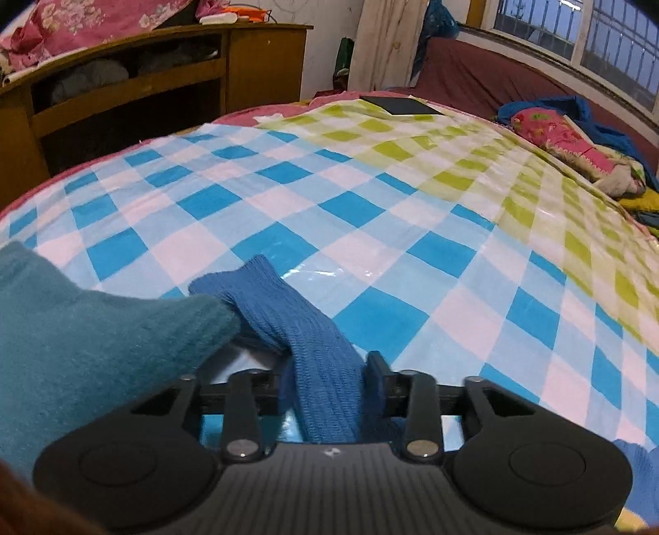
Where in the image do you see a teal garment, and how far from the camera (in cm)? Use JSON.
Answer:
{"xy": [82, 342], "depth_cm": 10.5}

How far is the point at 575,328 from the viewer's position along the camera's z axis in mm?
239

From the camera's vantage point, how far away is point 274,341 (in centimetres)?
16.7

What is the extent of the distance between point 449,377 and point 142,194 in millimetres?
374

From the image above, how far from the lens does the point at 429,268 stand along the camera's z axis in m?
0.265

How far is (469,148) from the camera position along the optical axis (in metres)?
0.562

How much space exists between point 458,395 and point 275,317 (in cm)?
11.0

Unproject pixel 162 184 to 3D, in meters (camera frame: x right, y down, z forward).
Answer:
(-0.212, -0.127, 0.327)

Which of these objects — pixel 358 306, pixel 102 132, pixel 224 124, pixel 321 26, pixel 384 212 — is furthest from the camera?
pixel 321 26

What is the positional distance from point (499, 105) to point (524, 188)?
1.328 meters

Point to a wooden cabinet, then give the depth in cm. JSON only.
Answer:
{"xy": [136, 95], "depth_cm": 59.0}

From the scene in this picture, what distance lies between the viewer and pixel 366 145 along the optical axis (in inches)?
18.44

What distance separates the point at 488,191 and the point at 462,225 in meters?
0.147

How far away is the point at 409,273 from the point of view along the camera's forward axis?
25.8 centimetres

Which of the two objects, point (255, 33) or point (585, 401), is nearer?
point (585, 401)

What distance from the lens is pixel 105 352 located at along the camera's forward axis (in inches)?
4.27

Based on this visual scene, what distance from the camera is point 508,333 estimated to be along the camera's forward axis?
0.732 ft

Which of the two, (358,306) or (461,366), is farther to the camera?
(358,306)

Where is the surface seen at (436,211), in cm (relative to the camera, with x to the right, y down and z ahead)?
(12.2, -8.8, 34.0)
